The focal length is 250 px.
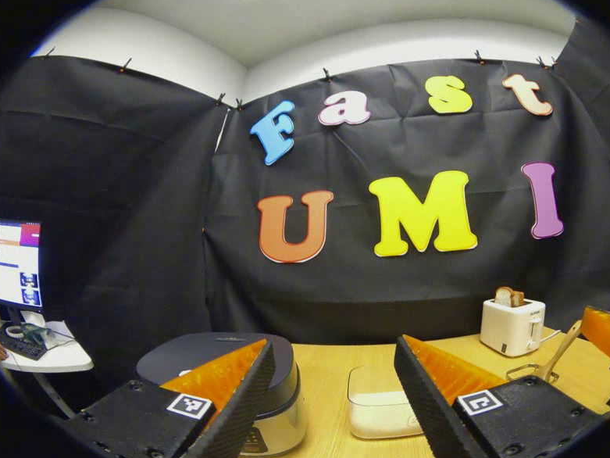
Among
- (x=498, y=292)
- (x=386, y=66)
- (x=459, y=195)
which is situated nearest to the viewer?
(x=498, y=292)

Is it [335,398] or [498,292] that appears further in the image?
[498,292]

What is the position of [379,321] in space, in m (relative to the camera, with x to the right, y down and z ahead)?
(0.230, 0.332, 0.704)

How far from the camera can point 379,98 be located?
32.64 inches

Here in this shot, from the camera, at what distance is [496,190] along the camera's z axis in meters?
0.576

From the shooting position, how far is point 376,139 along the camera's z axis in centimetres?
79.9

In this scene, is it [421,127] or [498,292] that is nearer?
[498,292]

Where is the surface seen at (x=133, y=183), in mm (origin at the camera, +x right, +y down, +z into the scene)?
(-687, -209, 803)

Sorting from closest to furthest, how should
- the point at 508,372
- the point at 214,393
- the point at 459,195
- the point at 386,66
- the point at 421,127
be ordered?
the point at 214,393, the point at 508,372, the point at 459,195, the point at 421,127, the point at 386,66

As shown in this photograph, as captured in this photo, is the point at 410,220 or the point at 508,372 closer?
the point at 508,372

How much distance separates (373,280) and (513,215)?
49.9cm

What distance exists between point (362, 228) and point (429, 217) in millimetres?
218

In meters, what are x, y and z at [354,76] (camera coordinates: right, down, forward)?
(0.193, -0.784, 0.904)

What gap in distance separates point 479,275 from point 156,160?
1.274 m

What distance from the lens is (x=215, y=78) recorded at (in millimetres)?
1438

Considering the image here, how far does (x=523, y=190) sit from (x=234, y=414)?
85.1cm

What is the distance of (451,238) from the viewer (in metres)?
0.636

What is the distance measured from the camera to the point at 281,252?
2.868 feet

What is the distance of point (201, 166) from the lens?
1047mm

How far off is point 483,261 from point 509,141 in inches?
18.30

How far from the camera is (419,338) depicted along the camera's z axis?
2.185 feet

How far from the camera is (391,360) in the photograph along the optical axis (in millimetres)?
557

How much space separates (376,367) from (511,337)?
1.189 ft
